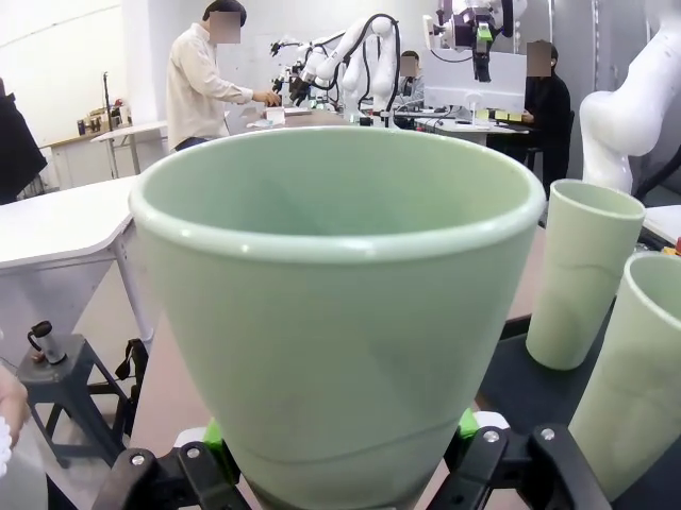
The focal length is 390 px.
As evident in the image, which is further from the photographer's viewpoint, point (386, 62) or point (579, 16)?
point (579, 16)

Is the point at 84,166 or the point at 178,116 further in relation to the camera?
the point at 84,166

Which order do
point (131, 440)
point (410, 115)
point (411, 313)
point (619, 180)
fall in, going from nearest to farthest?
point (411, 313) < point (131, 440) < point (619, 180) < point (410, 115)

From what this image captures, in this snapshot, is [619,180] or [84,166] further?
[84,166]

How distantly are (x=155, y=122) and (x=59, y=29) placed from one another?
7.405 feet

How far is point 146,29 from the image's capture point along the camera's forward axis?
2.695 metres

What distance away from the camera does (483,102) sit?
6.542ft

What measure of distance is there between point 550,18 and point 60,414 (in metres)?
4.692

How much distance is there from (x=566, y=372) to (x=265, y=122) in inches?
75.32

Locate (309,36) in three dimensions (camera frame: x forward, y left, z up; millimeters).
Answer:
(4208, 343, 2739)

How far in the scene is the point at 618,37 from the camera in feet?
7.151

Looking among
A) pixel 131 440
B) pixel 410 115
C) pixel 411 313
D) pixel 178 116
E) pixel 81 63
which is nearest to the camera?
pixel 411 313

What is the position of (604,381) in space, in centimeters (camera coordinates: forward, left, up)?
(16.1, -14.1, -6.5)

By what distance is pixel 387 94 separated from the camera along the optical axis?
191.2cm

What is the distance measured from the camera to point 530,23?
123.06 inches

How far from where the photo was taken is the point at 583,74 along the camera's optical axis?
271.3 cm

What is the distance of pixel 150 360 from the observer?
34.1 centimetres

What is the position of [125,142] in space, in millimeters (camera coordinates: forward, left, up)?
(3039, 1926, 1056)

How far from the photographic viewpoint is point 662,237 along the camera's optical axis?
776mm

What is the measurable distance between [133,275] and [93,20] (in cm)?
412.4

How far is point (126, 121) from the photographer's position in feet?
11.224

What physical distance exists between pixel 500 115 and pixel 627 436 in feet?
7.311

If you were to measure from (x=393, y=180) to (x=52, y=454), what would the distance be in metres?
1.643
